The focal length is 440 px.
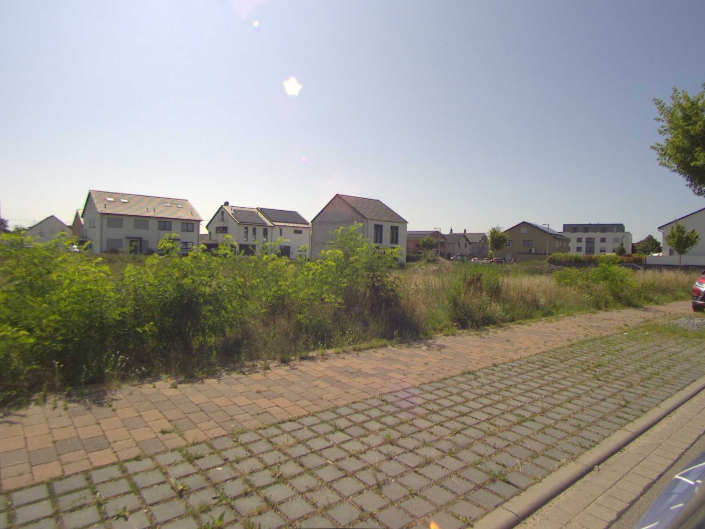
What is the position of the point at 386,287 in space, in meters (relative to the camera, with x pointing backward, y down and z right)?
(-7.82, 0.39, 0.60)

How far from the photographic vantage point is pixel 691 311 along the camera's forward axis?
491 inches

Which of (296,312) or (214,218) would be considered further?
(214,218)

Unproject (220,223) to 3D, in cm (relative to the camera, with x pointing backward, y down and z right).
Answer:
(-7371, -676, -2248)

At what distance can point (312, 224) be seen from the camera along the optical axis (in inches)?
2574

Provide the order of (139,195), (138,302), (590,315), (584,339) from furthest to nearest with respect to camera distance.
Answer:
1. (139,195)
2. (590,315)
3. (584,339)
4. (138,302)

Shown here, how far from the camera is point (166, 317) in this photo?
546 centimetres

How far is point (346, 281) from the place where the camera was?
29.0ft

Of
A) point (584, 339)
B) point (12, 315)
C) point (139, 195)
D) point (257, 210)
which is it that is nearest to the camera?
point (12, 315)

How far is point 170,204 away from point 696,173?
67.9 meters

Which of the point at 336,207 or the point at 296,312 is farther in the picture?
the point at 336,207

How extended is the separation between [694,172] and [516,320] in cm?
589

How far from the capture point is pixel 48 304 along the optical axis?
4.41 metres

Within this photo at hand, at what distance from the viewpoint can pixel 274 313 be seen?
25.1 feet

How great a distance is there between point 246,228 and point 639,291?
64.7m

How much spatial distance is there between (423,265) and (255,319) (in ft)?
143

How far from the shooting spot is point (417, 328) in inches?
299

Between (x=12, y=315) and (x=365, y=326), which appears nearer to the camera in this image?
(x=12, y=315)

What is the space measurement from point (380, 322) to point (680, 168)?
918cm

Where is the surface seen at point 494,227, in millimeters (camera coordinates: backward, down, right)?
(-58723, -4763, 18744)

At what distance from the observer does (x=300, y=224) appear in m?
79.3

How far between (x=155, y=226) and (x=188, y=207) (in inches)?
300

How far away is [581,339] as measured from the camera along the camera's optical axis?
7759 millimetres
